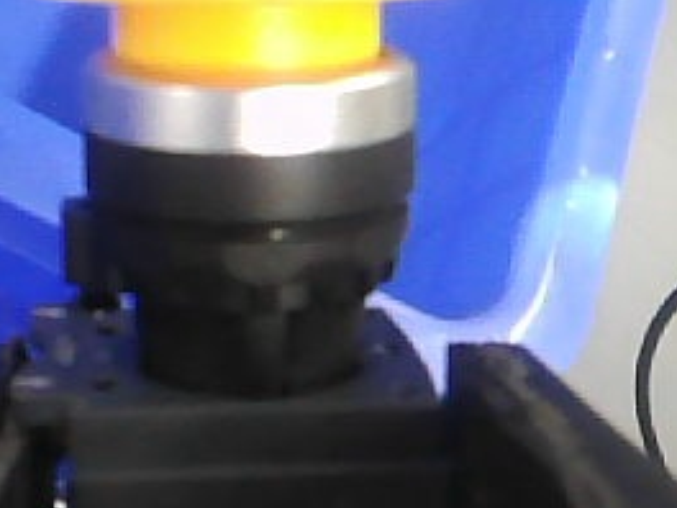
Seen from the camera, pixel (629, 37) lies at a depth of 24 centimeters.
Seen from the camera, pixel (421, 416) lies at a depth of 11 centimeters.
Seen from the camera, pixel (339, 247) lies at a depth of 11 centimeters.
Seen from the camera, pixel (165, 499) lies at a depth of 11 centimeters.
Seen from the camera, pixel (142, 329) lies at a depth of 11 centimeters.
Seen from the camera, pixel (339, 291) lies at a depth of 11 centimeters.
